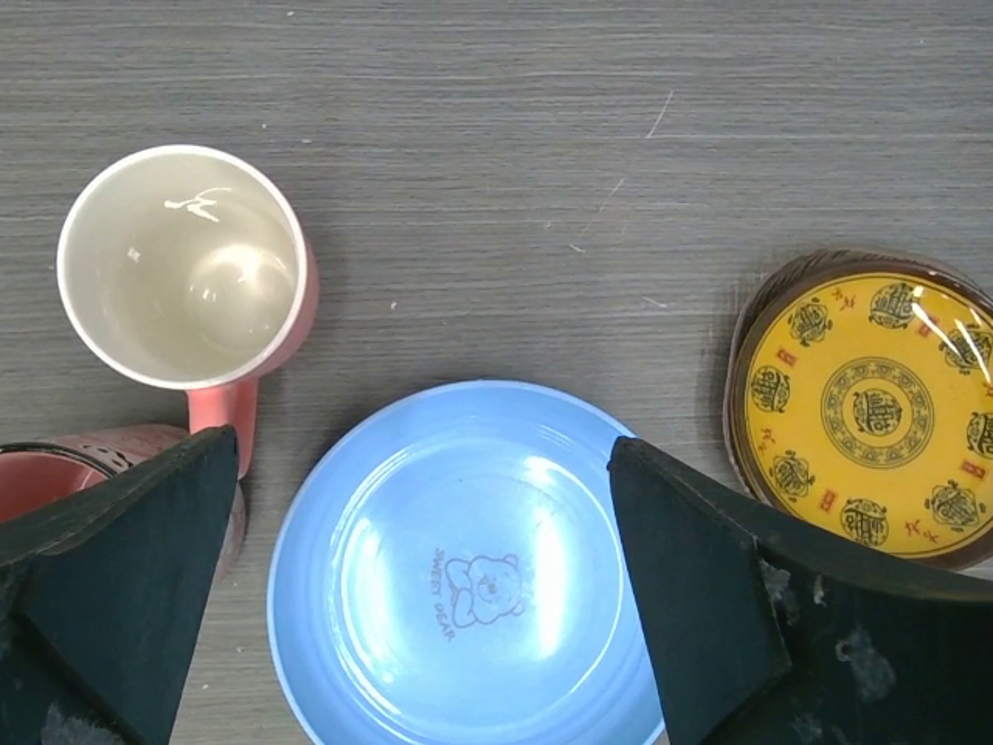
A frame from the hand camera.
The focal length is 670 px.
Should the gripper move right or left so that it ends up closer to the yellow patterned plate at (891,412)?
Answer: Right
The light-blue plate at (458,632) to the left of the fingertips?
Answer: No
Does the light-blue plate at (458,632) appear to the left or to the right of the plain pink mug at (0,481) in the frame?
Answer: Right
with the light-blue plate at (458,632) as reference, is the yellow patterned plate at (891,412) up or down in the image
Answer: Up
